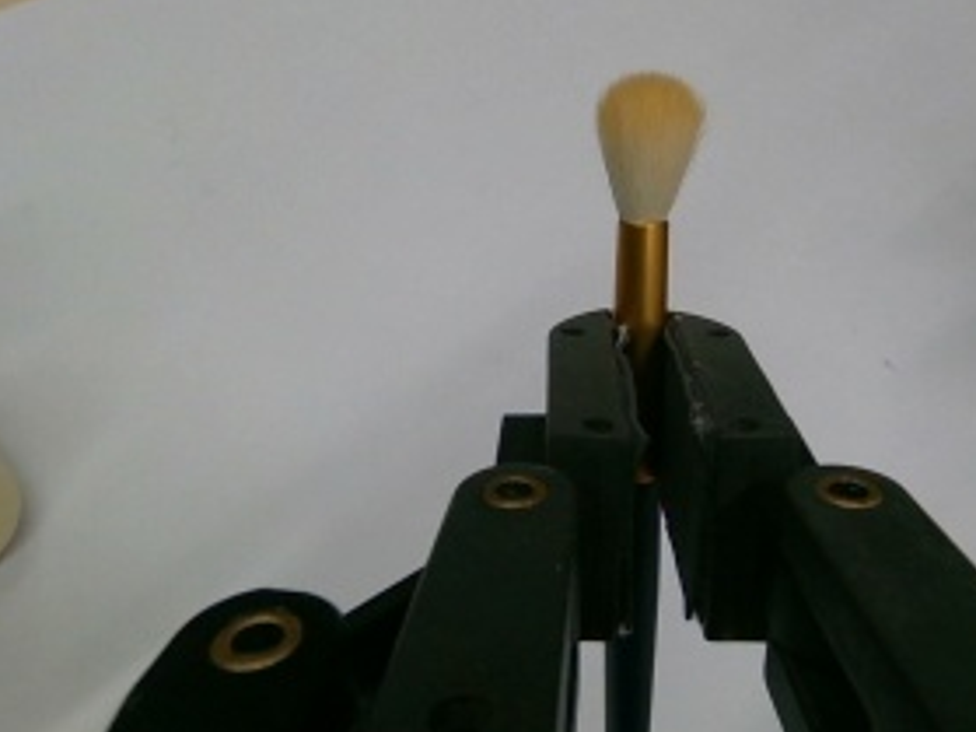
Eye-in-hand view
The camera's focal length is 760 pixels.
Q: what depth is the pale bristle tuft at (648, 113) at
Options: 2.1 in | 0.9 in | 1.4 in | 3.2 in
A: 3.2 in
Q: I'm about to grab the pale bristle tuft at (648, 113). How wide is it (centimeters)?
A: 1.0 cm
